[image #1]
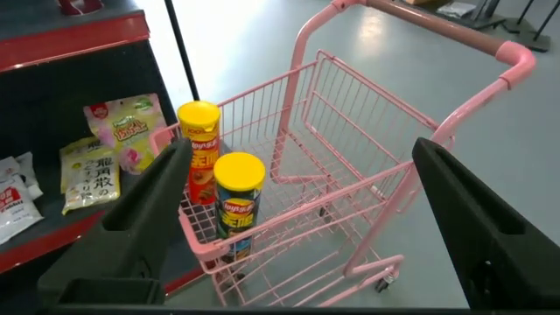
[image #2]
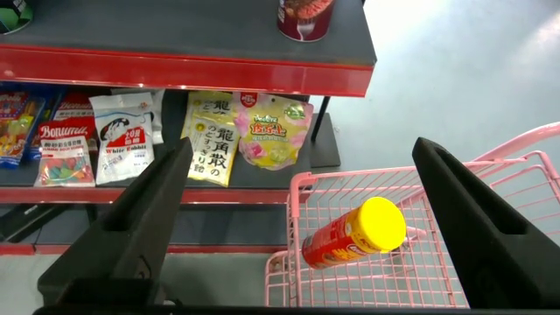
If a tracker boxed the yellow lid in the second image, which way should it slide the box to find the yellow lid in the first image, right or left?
left

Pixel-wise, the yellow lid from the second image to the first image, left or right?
left

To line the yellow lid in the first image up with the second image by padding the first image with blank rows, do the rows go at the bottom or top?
top

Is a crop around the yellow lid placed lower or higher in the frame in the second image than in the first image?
lower

